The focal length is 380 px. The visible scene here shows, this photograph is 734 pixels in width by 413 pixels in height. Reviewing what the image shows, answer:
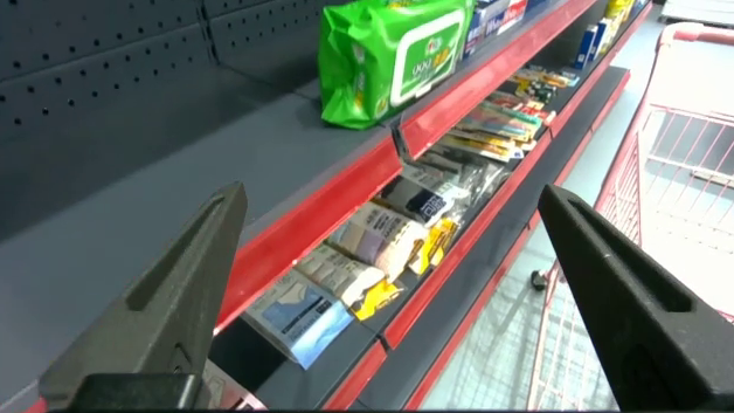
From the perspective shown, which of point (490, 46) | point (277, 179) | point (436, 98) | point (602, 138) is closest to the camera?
point (277, 179)

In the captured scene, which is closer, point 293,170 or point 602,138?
point 293,170

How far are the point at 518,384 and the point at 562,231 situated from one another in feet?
3.889

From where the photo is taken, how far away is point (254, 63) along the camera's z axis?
21.24 inches

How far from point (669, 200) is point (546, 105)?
92.1cm

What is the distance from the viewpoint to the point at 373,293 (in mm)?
724

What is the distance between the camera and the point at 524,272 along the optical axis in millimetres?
1400

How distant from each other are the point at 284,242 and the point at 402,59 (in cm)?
19.3

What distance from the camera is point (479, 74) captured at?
497 millimetres

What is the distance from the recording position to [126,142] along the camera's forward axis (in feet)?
1.334

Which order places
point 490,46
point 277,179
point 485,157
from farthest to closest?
point 485,157
point 490,46
point 277,179

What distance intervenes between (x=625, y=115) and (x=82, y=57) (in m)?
2.600

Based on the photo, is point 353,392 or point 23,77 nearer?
point 23,77

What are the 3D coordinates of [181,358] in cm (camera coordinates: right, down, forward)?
(-4.4, 3.6, 9.0)

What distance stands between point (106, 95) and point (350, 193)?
0.338 m

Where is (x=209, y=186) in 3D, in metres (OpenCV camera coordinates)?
(-0.135, -0.017, 0.329)

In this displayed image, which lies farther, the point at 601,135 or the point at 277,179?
the point at 601,135

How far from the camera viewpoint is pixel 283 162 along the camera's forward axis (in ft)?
1.133

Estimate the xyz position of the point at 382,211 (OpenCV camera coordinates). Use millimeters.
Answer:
(30, 11, 794)

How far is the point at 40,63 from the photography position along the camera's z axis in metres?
0.402

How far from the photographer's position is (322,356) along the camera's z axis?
0.647 m

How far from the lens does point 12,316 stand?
0.817 feet

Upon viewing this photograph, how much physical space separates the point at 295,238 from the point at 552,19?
0.629 meters
